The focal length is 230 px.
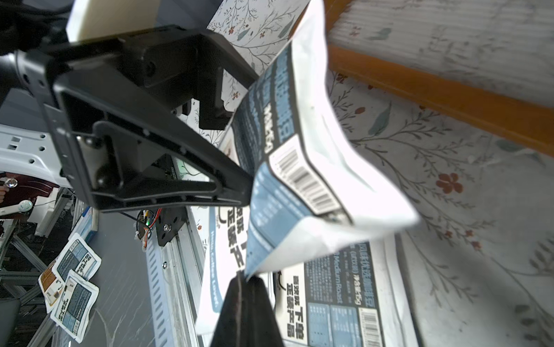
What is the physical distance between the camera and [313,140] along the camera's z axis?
0.08 m

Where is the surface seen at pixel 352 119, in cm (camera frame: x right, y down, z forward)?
(7.1, -4.9, 23.4)

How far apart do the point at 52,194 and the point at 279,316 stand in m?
1.25

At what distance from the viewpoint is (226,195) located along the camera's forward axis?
107 millimetres

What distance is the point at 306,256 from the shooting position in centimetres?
8.1

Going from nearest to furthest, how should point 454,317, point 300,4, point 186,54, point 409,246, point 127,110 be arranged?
point 127,110, point 186,54, point 454,317, point 409,246, point 300,4

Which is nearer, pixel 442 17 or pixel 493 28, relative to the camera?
pixel 493 28

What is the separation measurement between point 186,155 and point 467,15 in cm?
24.2

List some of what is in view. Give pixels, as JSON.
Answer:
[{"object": "grey-blue pouch", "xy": [304, 168]}]

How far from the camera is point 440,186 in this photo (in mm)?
180

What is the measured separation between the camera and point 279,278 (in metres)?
0.23

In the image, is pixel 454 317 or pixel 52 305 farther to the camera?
pixel 52 305

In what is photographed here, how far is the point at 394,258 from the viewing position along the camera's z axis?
0.18 m

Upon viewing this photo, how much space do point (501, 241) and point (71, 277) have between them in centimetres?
71.4

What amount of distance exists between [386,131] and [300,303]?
15.6 centimetres

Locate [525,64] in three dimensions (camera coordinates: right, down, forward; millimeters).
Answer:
(162, -68, 171)

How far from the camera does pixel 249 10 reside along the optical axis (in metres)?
0.42

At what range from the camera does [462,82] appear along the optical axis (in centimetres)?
18.8
